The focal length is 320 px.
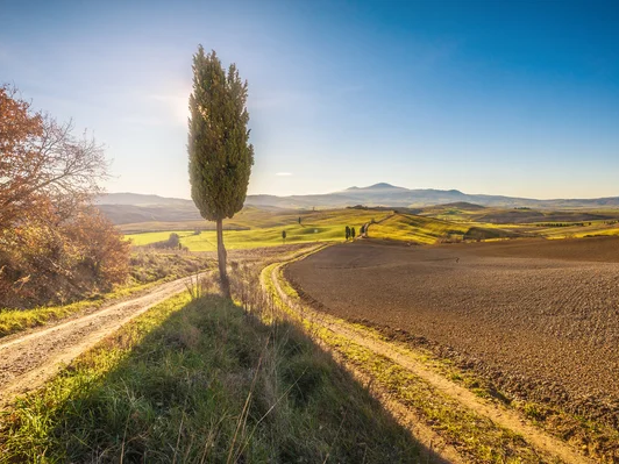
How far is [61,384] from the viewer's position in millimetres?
5454

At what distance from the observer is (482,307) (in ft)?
43.8

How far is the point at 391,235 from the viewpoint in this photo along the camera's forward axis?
200ft

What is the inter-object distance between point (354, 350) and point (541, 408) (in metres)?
5.00

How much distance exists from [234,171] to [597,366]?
15637mm

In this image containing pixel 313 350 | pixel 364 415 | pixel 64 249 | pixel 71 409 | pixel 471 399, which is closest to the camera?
pixel 71 409

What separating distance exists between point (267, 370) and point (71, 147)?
16572 millimetres

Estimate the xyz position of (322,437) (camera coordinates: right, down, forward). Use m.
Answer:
(0.22, 3.19, 4.92)

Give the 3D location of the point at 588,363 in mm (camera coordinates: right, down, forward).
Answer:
(7081, 3339, 7871)

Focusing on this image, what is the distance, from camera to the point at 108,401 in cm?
471

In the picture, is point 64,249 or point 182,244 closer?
point 64,249

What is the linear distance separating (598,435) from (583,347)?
4178mm

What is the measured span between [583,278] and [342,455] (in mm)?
15967

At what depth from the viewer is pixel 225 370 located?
271 inches

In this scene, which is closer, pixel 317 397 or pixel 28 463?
pixel 28 463

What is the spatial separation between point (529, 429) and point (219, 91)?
1732 cm

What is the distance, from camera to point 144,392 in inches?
212

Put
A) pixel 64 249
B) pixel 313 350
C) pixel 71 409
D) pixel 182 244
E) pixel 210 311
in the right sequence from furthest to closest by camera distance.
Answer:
pixel 182 244
pixel 64 249
pixel 210 311
pixel 313 350
pixel 71 409

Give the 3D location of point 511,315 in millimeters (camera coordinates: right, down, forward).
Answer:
(7755, 3216, 11972)

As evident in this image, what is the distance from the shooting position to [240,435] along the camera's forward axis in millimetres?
4586

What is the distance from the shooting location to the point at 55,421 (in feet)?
14.2

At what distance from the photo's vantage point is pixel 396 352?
9.97 m

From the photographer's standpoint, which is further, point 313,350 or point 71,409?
point 313,350
